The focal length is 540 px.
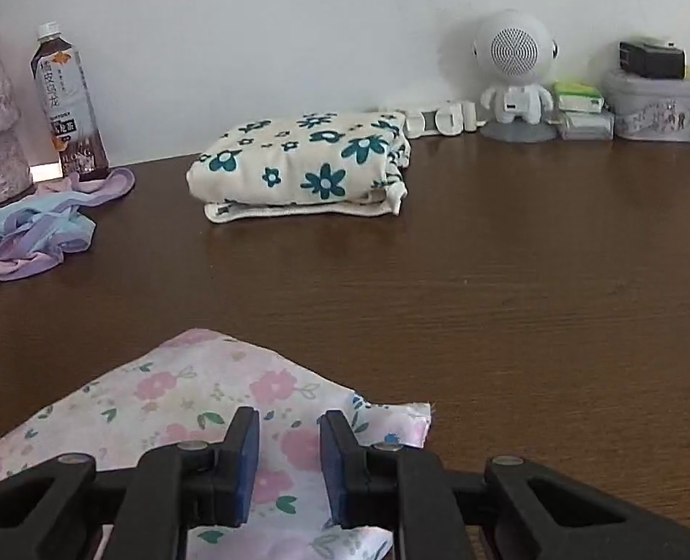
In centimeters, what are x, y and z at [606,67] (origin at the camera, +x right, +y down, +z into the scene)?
(30.0, -23.9, 53.6)

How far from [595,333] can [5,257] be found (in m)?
0.446

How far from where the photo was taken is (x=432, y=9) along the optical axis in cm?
53.9

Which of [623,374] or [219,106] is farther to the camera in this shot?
[219,106]

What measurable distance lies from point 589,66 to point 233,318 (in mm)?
491

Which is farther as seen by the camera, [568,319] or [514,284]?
[514,284]

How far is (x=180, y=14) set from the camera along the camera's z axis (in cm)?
57.2

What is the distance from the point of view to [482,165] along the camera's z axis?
0.474 m

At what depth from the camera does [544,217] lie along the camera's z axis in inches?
14.52

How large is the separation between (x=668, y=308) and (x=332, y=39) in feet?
1.517

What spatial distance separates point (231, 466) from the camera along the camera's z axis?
98 mm

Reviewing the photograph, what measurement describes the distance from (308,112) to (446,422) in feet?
1.582

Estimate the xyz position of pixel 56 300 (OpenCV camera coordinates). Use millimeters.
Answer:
(-208, 15, 358)

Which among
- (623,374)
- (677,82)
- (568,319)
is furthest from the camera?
(677,82)

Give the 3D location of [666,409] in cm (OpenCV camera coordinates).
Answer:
(13.9, 5.4, 19.9)

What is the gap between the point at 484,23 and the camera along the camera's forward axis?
510 mm

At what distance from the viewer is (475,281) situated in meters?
0.307

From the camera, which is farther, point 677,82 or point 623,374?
point 677,82

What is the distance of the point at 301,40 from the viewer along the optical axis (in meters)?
0.576

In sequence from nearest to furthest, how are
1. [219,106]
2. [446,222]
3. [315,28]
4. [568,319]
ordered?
[568,319] < [446,222] < [315,28] < [219,106]

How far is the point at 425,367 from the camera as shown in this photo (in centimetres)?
24.9

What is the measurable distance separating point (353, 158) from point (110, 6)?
429 mm

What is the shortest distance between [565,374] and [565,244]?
127mm
